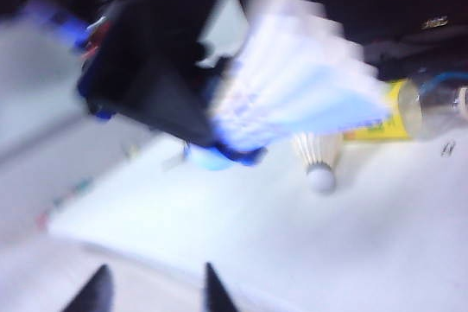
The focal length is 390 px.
How far to the left or right of where the gripper is pointing is the held ball at x=295, y=99?
(1) 1.7 in left
(2) 1.7 in right

2

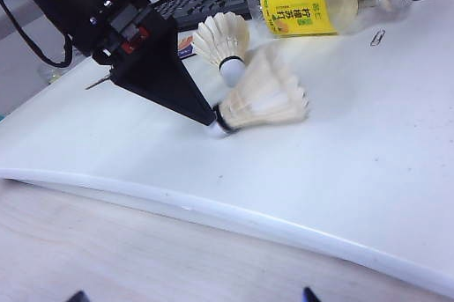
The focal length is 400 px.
How far to the left or right of where the gripper is pointing is the bottle at x=319, y=4?
(1) 3.3 in left
(2) 3.3 in right

2

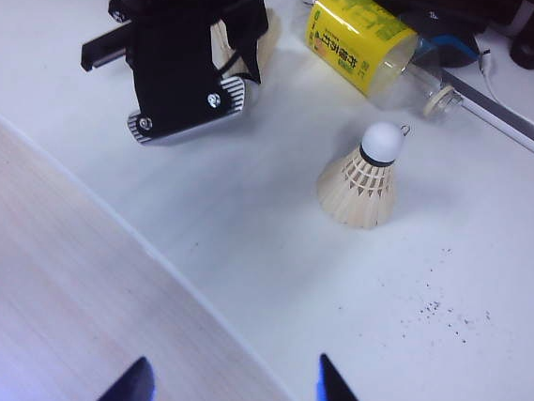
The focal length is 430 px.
How far to the left or right of where the gripper is pointing is the yellow label at x=362, y=37?
(1) 2.9 in right
(2) 2.9 in left

1

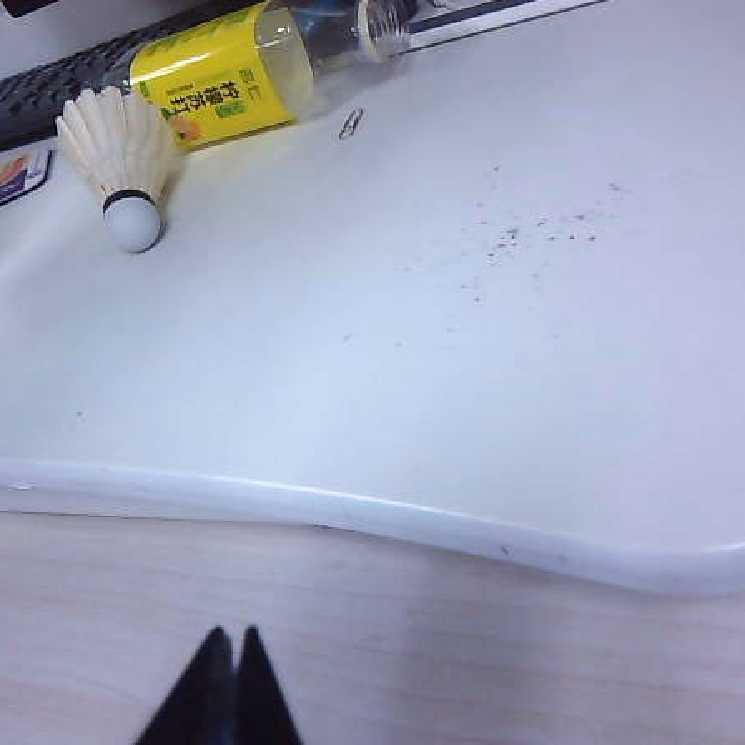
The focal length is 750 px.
How far to the left or right of where the gripper is pointing is the paper clip at x=350, y=123?
(1) 0.9 in right
(2) 0.9 in left

1

